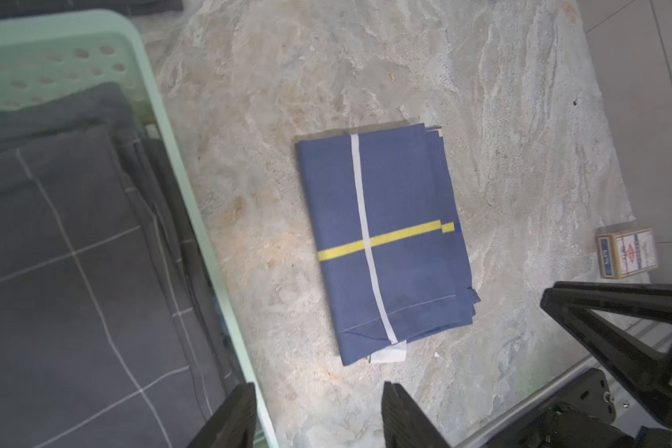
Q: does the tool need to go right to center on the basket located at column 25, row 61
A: no
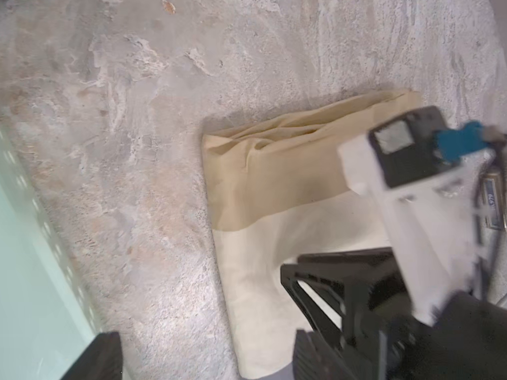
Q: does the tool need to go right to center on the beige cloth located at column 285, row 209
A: yes
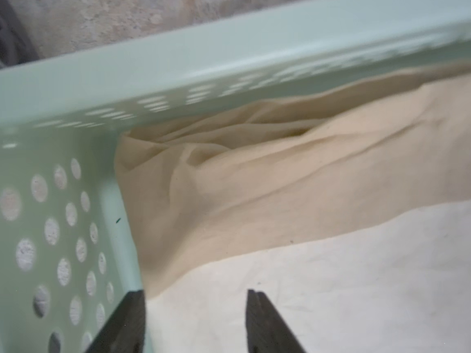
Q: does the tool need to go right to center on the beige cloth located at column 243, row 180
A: yes
